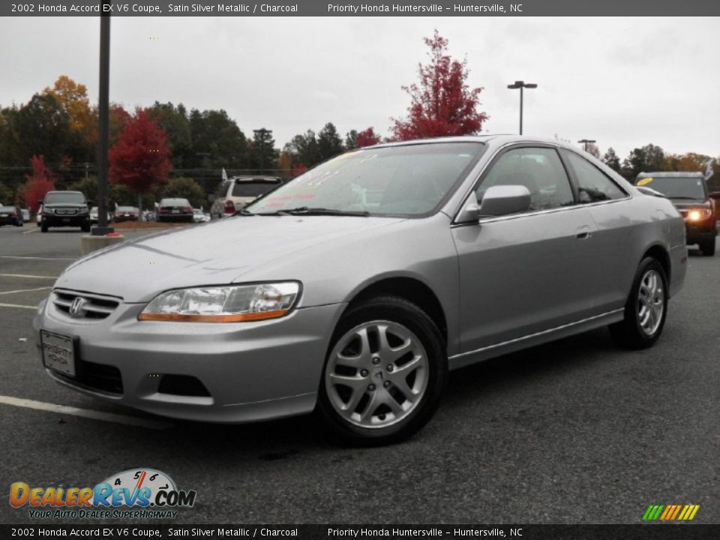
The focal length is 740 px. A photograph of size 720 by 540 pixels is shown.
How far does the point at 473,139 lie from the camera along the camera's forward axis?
14.9ft

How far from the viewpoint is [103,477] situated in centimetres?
305

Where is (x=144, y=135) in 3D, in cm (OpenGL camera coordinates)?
(-1173, 732, -4050)

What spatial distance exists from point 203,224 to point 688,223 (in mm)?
12339

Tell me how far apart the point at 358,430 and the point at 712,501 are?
1.44 m

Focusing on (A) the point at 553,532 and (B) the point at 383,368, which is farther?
(B) the point at 383,368

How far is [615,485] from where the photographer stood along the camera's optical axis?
2.92 meters

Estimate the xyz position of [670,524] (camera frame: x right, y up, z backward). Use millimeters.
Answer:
(1085, -889, -2598)

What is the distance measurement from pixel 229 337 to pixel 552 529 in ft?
4.58

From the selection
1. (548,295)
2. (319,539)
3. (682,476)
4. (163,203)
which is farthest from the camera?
(163,203)

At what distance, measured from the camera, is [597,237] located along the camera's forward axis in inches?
187

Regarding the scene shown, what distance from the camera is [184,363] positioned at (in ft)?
9.75

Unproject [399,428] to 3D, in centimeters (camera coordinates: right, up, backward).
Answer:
(18, -73, -341)

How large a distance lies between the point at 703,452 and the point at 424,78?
94.6ft

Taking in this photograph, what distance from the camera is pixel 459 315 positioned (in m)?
3.80

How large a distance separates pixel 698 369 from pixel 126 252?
359cm

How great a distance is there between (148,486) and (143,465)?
0.77ft

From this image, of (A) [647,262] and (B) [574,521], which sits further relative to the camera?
(A) [647,262]

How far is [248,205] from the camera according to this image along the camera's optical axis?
15.8 ft

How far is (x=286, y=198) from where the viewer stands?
4621mm

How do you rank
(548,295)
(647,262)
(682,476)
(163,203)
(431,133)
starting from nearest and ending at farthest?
(682,476), (548,295), (647,262), (431,133), (163,203)

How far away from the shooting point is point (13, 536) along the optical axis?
254 centimetres

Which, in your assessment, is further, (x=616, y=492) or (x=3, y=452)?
(x=3, y=452)
